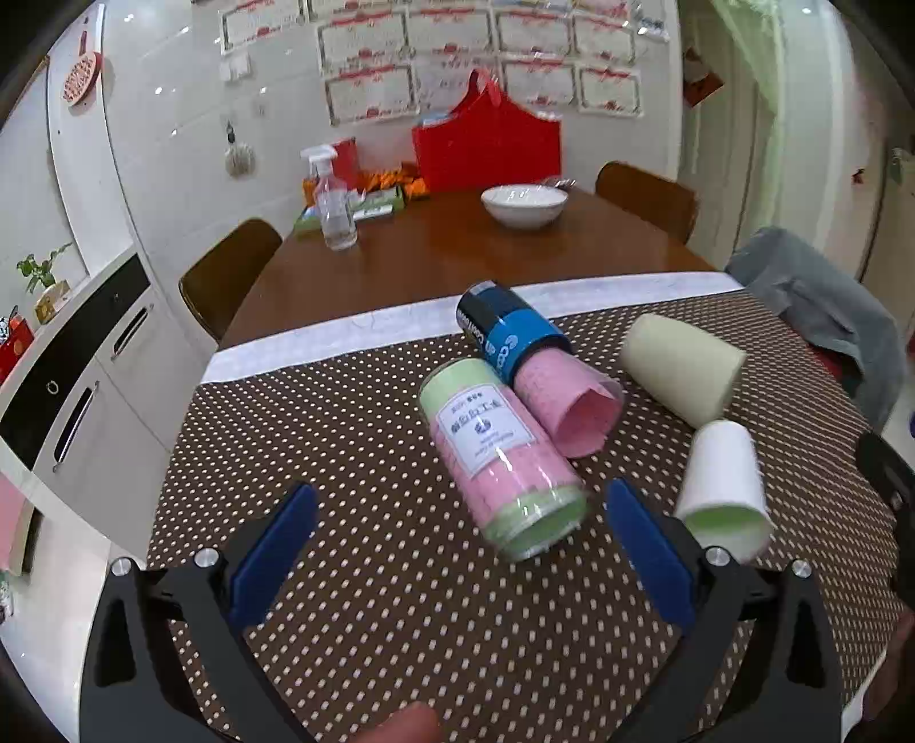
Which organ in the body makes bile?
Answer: The liver
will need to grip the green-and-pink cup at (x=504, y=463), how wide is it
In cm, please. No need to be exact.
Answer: 6 centimeters.
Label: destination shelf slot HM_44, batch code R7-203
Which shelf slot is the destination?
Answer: HM_44
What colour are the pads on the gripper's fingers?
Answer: The pads are dark blue.
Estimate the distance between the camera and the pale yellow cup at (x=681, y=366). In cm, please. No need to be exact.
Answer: 24 centimeters.
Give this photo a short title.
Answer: Gripper Above a Dining Table
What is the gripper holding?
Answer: Nothing, it's empty
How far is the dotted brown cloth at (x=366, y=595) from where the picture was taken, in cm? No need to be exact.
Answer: 19 centimeters.
